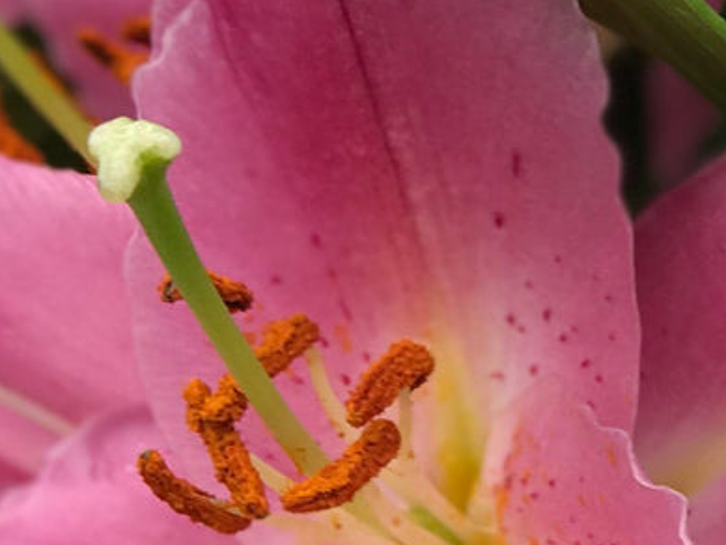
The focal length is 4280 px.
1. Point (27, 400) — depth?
19.8 inches
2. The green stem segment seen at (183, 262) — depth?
17.9 inches
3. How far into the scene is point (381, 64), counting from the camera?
18.4 inches
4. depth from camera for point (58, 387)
19.7 inches
